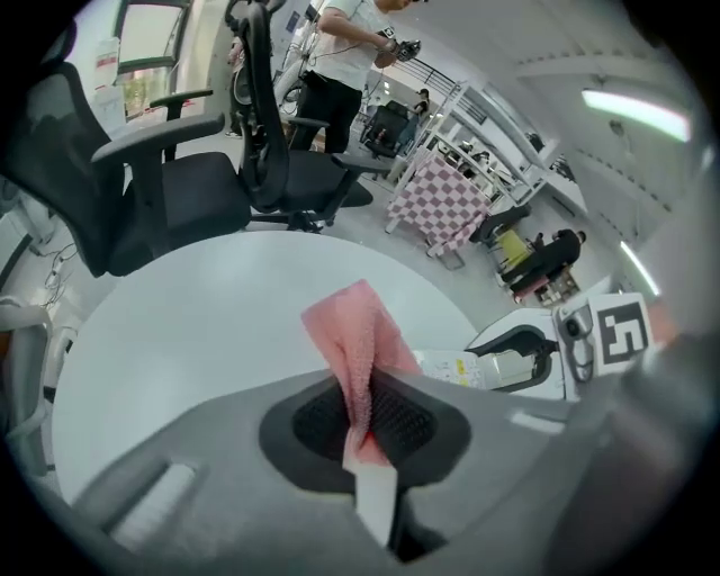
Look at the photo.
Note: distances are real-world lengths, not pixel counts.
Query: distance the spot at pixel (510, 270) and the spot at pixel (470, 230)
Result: About 5.6 feet apart.
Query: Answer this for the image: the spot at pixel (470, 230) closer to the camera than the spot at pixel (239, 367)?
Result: No
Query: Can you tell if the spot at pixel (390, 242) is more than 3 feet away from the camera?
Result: Yes
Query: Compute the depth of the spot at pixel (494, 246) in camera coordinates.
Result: It's 8.8 feet away.
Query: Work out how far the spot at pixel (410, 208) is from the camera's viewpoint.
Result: 4.1 feet or so.
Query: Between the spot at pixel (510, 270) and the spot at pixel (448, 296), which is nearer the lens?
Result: The spot at pixel (448, 296), it seems.
